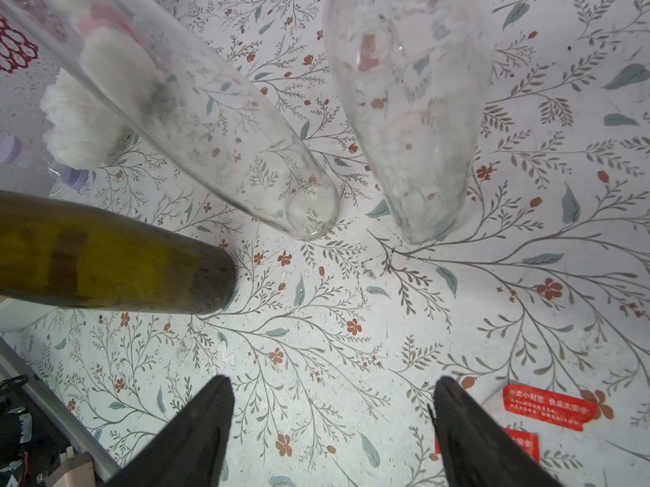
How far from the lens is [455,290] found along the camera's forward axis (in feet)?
0.783

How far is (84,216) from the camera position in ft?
0.687

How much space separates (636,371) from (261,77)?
489mm

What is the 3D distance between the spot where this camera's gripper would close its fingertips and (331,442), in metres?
0.195

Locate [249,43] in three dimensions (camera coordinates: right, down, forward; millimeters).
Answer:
(-120, -296, 431)

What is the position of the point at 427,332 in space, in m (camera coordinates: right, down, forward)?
(0.091, 0.074, 0.240)

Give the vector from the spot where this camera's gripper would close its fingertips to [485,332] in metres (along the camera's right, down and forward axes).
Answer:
(0.130, 0.020, 0.127)

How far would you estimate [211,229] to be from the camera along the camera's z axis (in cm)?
36.8

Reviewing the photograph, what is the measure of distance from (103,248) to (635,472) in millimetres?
396

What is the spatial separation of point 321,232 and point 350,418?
0.166m

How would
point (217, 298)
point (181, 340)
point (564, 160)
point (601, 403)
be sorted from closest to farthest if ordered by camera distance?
point (601, 403)
point (564, 160)
point (217, 298)
point (181, 340)

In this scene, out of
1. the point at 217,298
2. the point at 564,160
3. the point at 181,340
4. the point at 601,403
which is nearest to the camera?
the point at 601,403

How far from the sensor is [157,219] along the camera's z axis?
415 millimetres

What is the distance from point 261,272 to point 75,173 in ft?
1.460

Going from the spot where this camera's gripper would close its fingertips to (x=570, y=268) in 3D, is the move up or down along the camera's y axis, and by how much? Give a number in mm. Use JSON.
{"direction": "up", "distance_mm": 31}

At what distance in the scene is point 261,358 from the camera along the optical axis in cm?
29.6

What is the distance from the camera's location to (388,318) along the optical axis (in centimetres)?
25.5

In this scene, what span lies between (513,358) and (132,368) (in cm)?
43.1

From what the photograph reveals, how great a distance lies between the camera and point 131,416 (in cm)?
34.6

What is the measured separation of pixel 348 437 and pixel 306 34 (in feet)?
1.527

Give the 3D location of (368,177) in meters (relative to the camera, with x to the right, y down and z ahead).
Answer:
(0.048, -0.067, 0.297)

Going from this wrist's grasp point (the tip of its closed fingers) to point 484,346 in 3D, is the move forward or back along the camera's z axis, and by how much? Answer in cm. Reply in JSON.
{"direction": "forward", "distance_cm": 12.5}

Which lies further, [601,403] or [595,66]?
[595,66]

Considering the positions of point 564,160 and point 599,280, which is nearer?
point 599,280

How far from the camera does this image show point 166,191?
1.381ft

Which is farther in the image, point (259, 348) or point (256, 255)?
point (256, 255)

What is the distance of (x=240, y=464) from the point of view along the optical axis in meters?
0.279
